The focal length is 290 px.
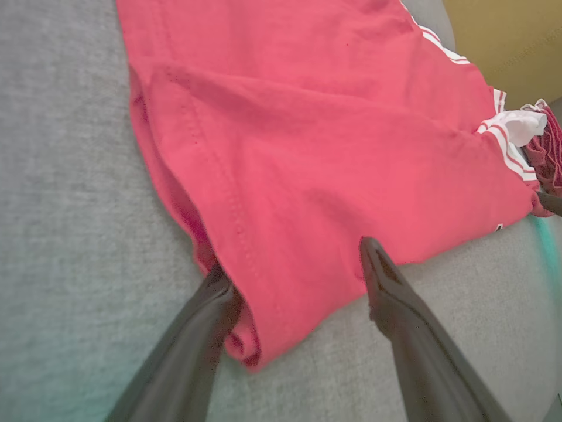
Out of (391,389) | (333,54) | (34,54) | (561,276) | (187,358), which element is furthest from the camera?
(561,276)

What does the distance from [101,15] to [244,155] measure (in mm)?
68

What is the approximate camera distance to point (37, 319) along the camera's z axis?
0.07 metres

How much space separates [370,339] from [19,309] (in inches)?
4.63

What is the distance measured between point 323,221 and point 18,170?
95 millimetres

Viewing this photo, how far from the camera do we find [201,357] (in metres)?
0.07

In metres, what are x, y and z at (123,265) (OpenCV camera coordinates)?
(-0.043, 0.015, 0.080)

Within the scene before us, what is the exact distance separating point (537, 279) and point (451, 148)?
0.20 meters

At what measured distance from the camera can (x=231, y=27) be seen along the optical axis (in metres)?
0.13

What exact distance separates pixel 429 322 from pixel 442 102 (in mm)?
239

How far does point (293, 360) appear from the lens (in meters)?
0.10

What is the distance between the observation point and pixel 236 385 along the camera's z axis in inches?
3.38

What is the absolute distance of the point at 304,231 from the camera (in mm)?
111

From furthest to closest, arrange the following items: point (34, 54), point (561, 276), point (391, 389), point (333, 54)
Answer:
1. point (561, 276)
2. point (333, 54)
3. point (391, 389)
4. point (34, 54)

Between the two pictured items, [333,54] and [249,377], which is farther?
[333,54]

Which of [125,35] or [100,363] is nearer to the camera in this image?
[100,363]

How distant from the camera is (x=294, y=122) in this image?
12.8cm

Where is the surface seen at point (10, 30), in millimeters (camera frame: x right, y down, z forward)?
(-78, -52, 85)

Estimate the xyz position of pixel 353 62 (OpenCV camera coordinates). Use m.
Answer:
(0.046, -0.094, 0.180)

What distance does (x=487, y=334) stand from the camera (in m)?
0.18

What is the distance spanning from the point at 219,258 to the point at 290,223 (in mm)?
33

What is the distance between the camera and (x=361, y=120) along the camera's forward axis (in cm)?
15.2
